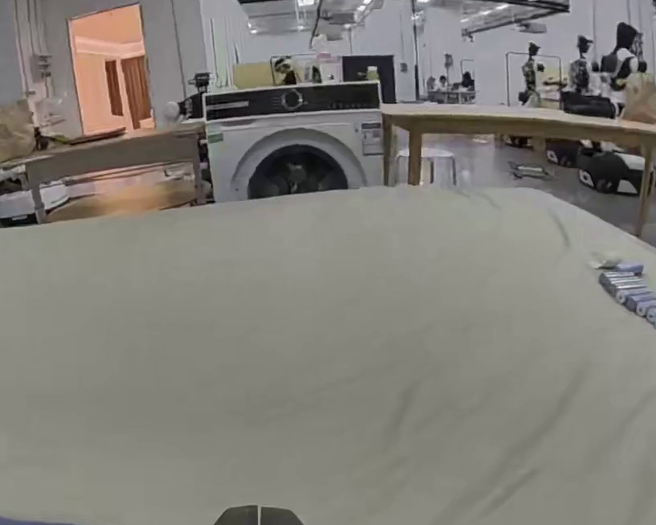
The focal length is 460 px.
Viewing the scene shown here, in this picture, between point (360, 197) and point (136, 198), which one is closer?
point (360, 197)

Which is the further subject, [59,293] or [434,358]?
[59,293]

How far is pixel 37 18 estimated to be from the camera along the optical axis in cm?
497.1

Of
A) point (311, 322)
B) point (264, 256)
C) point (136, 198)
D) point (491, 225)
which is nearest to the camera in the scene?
point (311, 322)

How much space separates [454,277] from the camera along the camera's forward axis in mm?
614

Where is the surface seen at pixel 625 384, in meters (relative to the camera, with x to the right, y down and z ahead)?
(0.294, 0.108, 0.378)

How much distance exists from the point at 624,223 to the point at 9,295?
352.4 centimetres

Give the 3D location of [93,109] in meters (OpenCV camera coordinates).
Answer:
(-3.336, -2.330, 5.884)

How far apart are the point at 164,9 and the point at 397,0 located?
3.969 metres

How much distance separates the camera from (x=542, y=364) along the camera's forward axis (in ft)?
1.368

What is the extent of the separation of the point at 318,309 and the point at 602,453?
0.341m

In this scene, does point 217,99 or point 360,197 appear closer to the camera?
point 360,197

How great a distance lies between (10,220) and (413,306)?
4.186 m

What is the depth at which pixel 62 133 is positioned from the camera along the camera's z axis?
179.1 centimetres

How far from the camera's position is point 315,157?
5.021ft

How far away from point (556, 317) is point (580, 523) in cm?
29.9

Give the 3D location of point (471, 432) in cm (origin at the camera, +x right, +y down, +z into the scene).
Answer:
(11.6, 13.0, 33.3)

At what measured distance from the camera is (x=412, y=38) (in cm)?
737.4

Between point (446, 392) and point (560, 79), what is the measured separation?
6859 millimetres

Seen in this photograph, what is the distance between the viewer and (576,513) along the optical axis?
0.252m

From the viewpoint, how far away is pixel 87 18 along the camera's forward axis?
17.655 ft

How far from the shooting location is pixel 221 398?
0.380 meters

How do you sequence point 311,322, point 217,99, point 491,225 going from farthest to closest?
point 217,99, point 491,225, point 311,322
